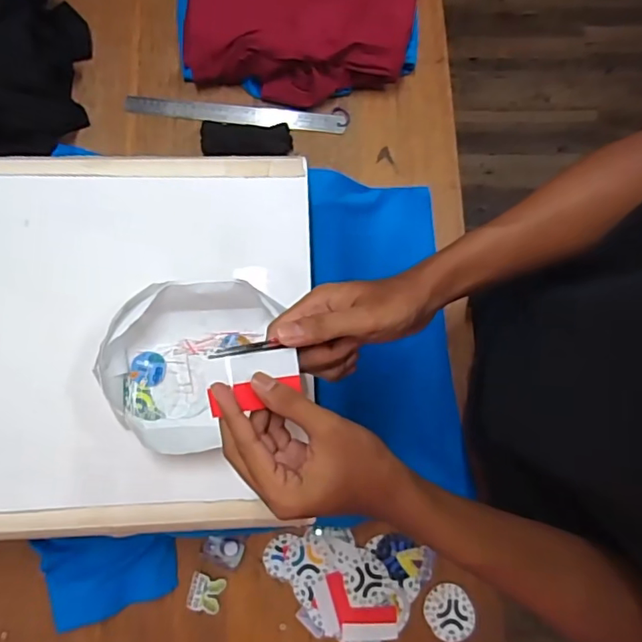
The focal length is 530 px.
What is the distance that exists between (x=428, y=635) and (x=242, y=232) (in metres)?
0.54

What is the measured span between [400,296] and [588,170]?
18.6cm

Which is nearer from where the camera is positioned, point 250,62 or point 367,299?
point 367,299

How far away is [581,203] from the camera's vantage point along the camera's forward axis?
0.42 metres

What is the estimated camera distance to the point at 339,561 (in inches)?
26.49

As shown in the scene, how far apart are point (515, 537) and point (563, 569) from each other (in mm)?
35

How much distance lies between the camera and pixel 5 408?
0.53 m

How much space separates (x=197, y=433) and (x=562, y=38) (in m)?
1.84

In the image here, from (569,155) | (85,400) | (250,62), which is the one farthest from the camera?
(569,155)

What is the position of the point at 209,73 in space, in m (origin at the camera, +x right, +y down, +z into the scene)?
(-0.162, -0.361, 0.768)

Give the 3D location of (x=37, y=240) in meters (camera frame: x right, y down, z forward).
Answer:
(-0.300, -0.085, 0.559)

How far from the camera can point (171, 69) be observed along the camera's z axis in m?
0.79

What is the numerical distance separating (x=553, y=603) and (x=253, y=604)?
1.372ft

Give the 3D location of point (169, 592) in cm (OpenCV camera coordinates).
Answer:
(-18.6, 33.4, 65.2)

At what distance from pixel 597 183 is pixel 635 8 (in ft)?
6.05

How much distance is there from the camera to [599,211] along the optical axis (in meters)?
0.42

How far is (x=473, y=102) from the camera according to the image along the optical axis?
164.9 cm

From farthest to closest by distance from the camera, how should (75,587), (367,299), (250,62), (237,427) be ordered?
(250,62), (75,587), (367,299), (237,427)

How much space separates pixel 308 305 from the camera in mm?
406

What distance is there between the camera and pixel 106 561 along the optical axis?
645 mm

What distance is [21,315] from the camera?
21.66 inches

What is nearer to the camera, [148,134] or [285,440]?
[285,440]

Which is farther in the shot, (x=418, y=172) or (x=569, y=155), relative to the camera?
(x=569, y=155)
